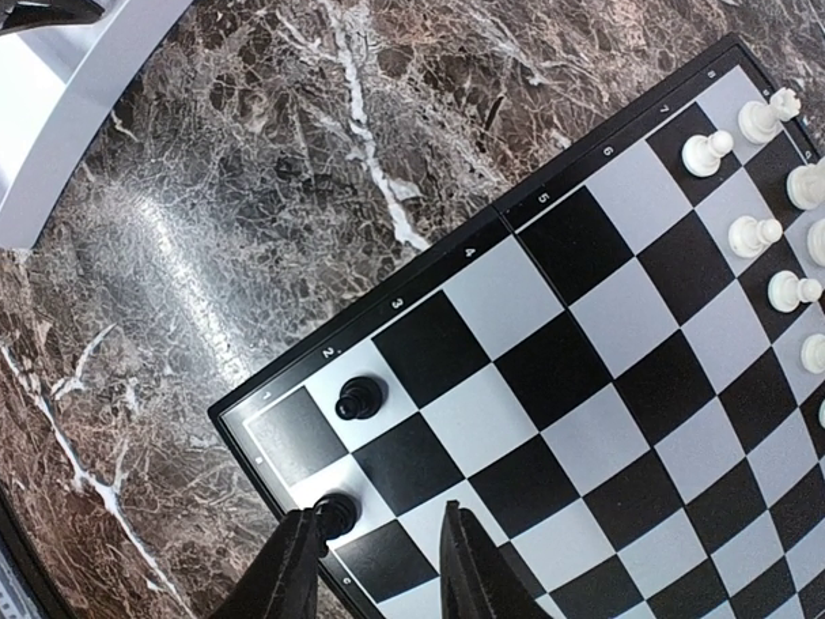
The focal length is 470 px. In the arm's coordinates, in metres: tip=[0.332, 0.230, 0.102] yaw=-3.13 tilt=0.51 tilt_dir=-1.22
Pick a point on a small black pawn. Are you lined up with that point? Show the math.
Small black pawn: at (360, 397)
Spot straight below the gripper: (415, 442)
Offset right in the image ≈ -0.018 m
Offset up in the image ≈ 0.019 m
Image right, in the arm's axes = (cos(yaw), sin(yaw)) = (cos(-3.13), sin(-3.13)) = (-1.000, -0.012)
Image up, in the arm's axes = (-sin(yaw), cos(yaw)) = (0.012, -1.000)
Move = offset right × image right + offset up × image up = -0.018 × (-1.000, -0.012) + 0.019 × (0.012, -1.000) = (0.018, -0.019) m
Goal = tip + move = (0.332, 0.230) + (0.018, -0.019) = (0.350, 0.211) m
Length of the move = √(0.018² + (-0.019)²) = 0.026 m
Lined up (within 0.02 m)? 0.026 ≥ 0.02, so no
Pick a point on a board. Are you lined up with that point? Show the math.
Board: at (597, 384)
Spot straight below the gripper: (415, 442)
Offset right in the image ≈ 0.066 m
Offset up in the image ≈ 0.021 m
Image right, in the arm's axes = (cos(yaw), sin(yaw)) = (cos(-3.13), sin(-3.13)) = (-1.000, -0.012)
Image up, in the arm's axes = (-sin(yaw), cos(yaw)) = (0.012, -1.000)
Move = offset right × image right + offset up × image up = 0.066 × (-1.000, -0.012) + 0.021 × (0.012, -1.000) = (-0.066, -0.022) m
Goal = tip + move = (0.332, 0.230) + (-0.066, -0.022) = (0.266, 0.208) m
Length of the move = √((-0.066)² + (-0.022)²) = 0.070 m
Lined up (within 0.02 m)? 0.070 ≥ 0.02, so no
